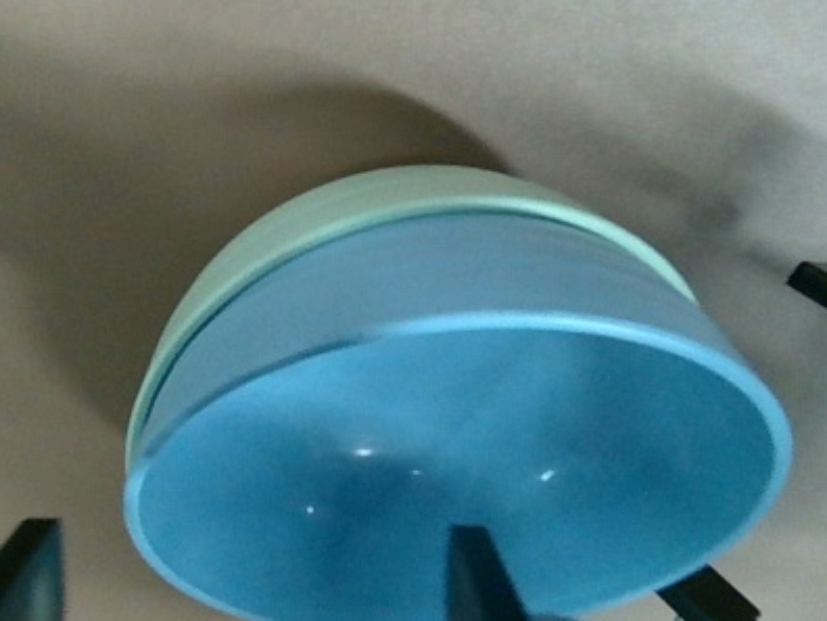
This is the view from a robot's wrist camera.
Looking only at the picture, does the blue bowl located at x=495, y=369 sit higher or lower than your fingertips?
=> Higher.
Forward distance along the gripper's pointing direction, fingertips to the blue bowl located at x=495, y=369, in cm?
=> 6.9 cm.
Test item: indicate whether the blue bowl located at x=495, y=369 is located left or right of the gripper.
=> Right.
